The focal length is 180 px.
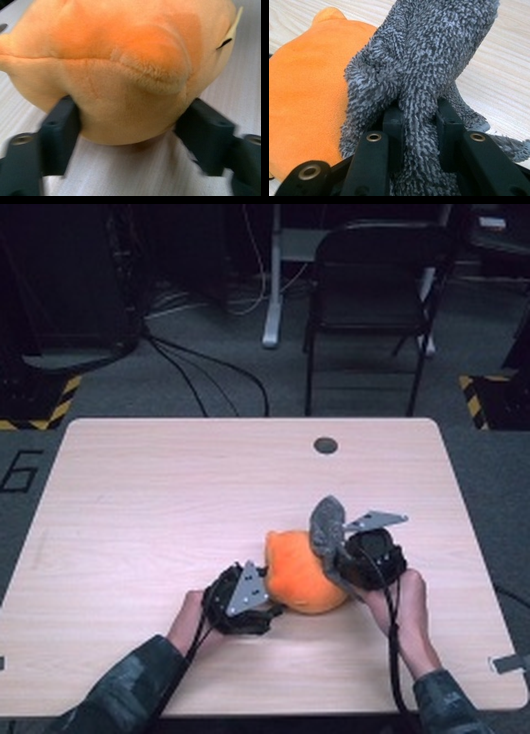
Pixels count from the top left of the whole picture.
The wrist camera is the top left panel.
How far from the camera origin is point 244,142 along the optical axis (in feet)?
0.221

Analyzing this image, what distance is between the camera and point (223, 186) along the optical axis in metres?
0.101

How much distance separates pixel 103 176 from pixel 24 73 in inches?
3.20

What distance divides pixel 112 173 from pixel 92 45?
0.287 feet

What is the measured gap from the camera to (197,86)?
0.081 m

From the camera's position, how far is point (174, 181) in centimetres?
10.9

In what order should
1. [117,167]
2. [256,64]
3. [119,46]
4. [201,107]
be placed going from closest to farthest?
[119,46]
[201,107]
[117,167]
[256,64]

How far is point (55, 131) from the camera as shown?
2.52 inches

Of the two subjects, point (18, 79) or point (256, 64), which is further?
point (256, 64)

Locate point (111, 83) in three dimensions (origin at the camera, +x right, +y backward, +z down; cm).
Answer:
(-0.8, -6.8, -0.6)

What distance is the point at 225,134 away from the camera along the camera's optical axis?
0.231 ft

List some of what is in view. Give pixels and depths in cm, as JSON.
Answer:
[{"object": "plush", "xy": [104, 74], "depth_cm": 6.7}]

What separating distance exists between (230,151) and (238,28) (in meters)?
0.154

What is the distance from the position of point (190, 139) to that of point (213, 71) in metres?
0.033

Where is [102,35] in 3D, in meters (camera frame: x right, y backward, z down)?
(-0.010, -0.064, -0.023)

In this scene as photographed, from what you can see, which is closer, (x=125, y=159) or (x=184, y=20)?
(x=184, y=20)

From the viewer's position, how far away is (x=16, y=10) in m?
0.363

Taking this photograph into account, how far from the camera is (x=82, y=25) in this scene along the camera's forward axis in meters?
0.066
